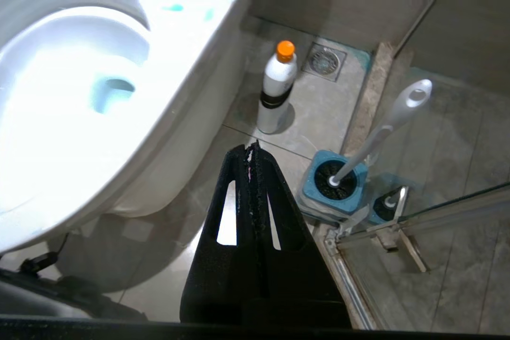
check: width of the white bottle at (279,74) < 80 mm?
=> yes
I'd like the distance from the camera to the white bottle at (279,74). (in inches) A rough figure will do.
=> 23 in
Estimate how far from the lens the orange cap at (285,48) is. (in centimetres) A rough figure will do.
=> 55 cm
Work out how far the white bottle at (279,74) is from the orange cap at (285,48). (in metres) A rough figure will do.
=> 0.05 m
